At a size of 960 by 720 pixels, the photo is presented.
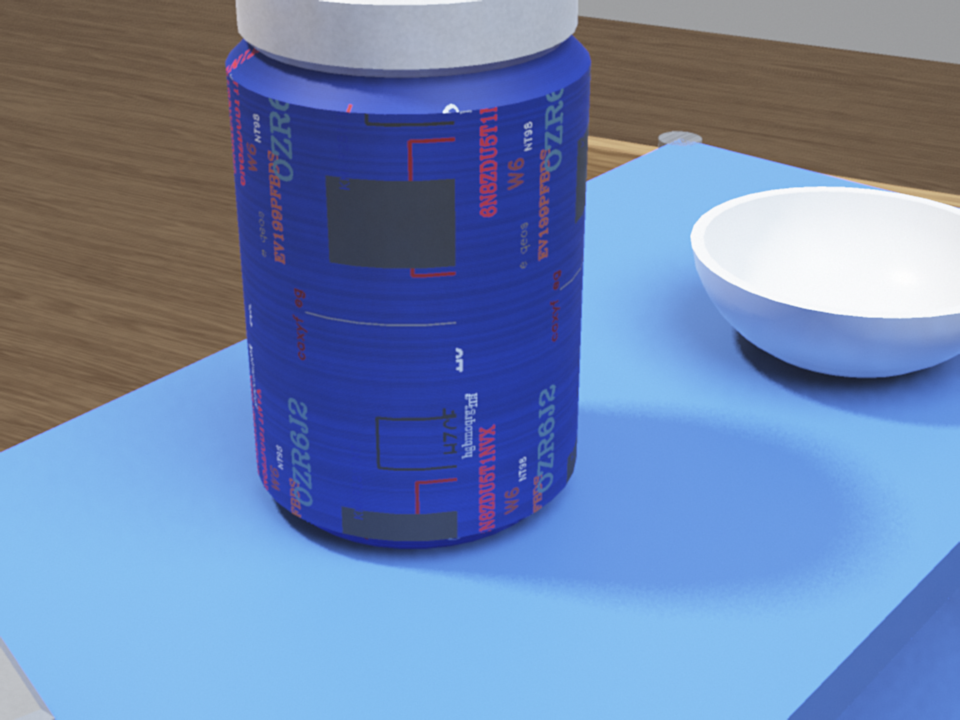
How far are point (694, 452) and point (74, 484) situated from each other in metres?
0.14

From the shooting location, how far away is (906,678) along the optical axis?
474 millimetres

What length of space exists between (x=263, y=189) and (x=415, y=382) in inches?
1.77

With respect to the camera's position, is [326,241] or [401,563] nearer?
[326,241]

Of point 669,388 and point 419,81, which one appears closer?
point 419,81

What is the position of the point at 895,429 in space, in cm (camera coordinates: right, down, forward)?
(9.6, 1.6, 34.8)

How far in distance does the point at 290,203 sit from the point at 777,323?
13.1 cm

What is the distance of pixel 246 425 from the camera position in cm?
35.0

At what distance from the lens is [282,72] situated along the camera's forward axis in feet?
0.87

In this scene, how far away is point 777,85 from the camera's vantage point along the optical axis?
4566 mm

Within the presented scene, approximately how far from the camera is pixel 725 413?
35.5 cm

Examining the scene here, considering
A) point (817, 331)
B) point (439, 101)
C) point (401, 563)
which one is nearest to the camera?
point (439, 101)

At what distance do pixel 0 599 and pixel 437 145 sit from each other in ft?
0.40

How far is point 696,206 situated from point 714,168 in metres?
0.04

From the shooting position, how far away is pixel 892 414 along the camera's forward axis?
1.164 ft

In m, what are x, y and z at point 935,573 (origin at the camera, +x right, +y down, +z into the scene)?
(0.091, 0.043, 0.302)

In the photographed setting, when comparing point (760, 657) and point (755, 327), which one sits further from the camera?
point (755, 327)

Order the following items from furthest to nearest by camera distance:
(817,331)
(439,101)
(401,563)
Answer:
1. (817,331)
2. (401,563)
3. (439,101)

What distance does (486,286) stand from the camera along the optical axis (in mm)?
275

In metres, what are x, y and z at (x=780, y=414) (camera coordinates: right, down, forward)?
(0.070, 0.013, 0.355)

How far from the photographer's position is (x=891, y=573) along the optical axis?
29.8 centimetres

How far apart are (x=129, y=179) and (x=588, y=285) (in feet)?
11.74

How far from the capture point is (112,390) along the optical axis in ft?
9.36
